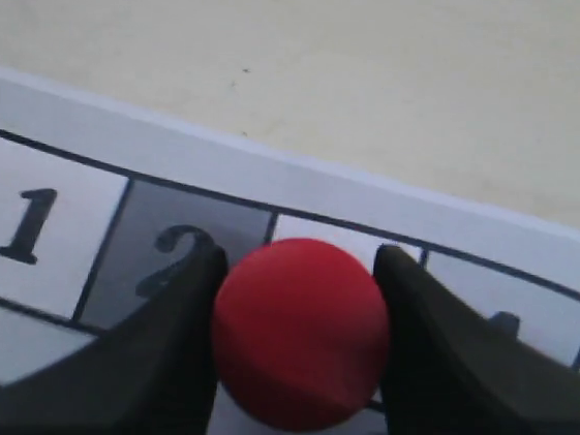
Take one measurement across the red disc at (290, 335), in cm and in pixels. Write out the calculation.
Real size: about 3.3 cm
Edge pixels: (212, 335), (388, 335)
Size in the image = 388 - 212 = 176 px
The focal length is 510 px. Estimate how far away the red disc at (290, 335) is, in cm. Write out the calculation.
Distance = focal length * real size / size in the image = 510 * 3.3 / 176 = 9.6 cm
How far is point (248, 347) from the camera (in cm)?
9.4
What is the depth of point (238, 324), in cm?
9.5
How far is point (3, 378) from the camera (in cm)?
14.1
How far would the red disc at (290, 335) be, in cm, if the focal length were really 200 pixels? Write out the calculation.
Distance = focal length * real size / size in the image = 200 * 3.3 / 176 = 3.8 cm
